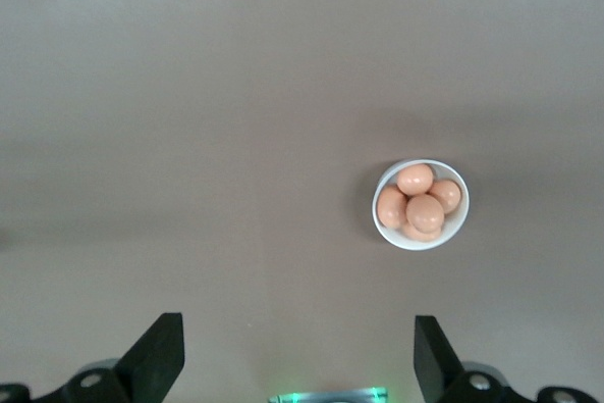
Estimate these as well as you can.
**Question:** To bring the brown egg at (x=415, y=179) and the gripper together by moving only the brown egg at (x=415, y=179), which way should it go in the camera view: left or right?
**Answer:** Left.

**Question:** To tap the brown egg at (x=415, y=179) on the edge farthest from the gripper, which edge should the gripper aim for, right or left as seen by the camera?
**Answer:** Right.

